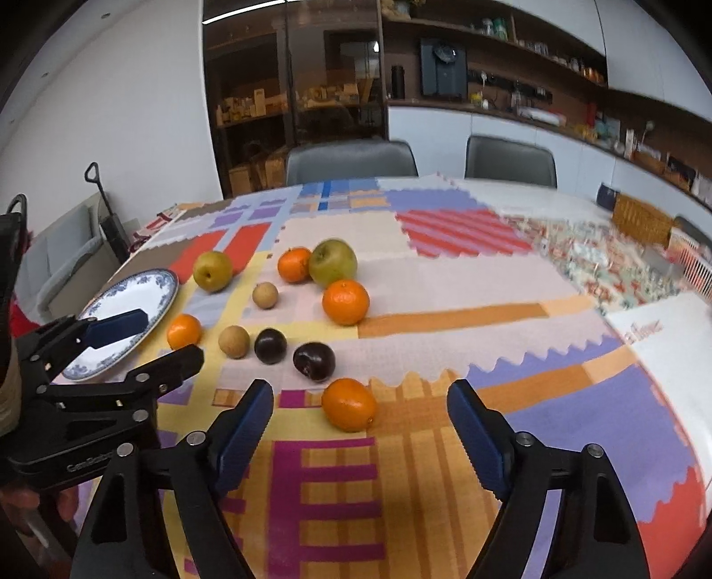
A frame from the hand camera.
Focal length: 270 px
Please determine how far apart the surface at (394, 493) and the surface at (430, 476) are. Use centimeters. roughly 2.3 centimeters
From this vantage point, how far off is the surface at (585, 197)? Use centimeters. Roughly 67.5 centimeters.
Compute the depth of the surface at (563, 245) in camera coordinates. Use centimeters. It's 36.2 centimeters away.
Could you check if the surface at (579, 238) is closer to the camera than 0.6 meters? yes
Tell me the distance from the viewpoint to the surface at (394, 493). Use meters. Looks like 0.129 meters.
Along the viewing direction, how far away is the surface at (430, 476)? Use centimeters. Somewhere near 13.6 centimeters.
